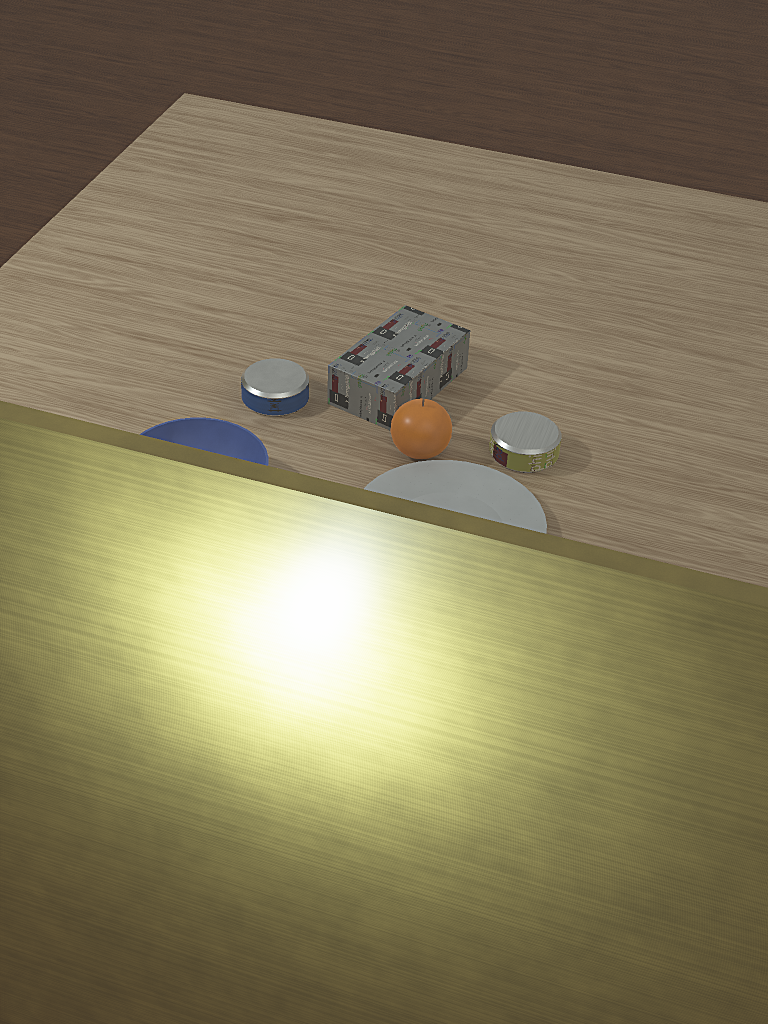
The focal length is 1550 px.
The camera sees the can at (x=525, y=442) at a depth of 1.85 m.
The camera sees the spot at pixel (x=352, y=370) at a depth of 1.91 m.
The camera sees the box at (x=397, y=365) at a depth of 1.92 m.
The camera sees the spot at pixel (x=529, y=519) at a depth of 1.78 m.
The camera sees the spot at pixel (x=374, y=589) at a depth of 1.17 m.
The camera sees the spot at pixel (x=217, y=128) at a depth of 2.54 m.
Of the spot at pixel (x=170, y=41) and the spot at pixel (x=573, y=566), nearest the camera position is the spot at pixel (x=573, y=566).
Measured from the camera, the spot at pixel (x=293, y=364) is 1.96 m away.
